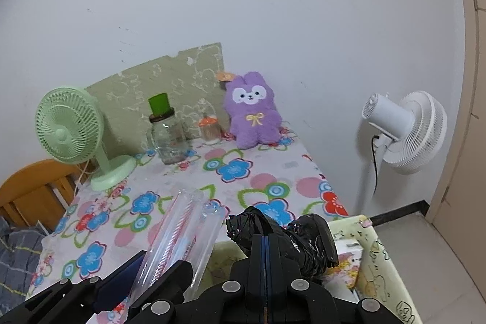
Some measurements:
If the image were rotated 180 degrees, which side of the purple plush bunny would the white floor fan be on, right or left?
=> left
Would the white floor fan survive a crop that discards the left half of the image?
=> yes
